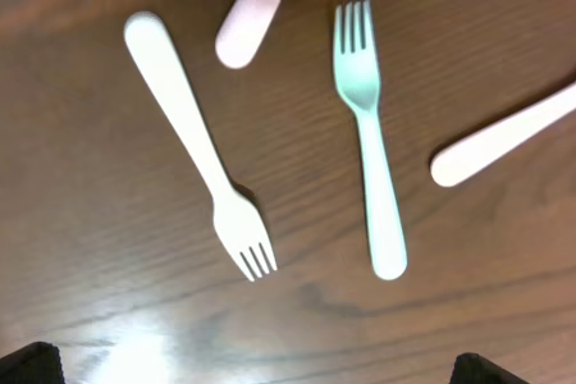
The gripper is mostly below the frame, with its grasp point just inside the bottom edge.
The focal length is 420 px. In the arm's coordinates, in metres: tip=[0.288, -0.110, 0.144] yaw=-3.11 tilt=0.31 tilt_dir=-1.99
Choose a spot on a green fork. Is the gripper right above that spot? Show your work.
Green fork: at (353, 42)
Spot straight below the gripper: (217, 248)
Gap right in the picture ≈ 0.078 m
Gap up in the picture ≈ 0.118 m
Picture right, in the arm's axes = (cos(yaw), sin(yaw)) = (cos(-3.11), sin(-3.11)) = (-1.000, -0.032)
Picture up, in the arm's axes = (-sin(yaw), cos(yaw)) = (0.032, -1.000)
Move = gap right × picture right + gap up × picture up = 0.078 × (-1.000, -0.032) + 0.118 × (0.032, -1.000) = (-0.074, -0.120) m
Goal = tip + move = (0.288, -0.110) + (-0.074, -0.120) = (0.214, -0.230) m
Length of the move = √((-0.074)² + (-0.120)²) = 0.141 m
Lined up (within 0.02 m)? 0.141 ≥ 0.02, so no
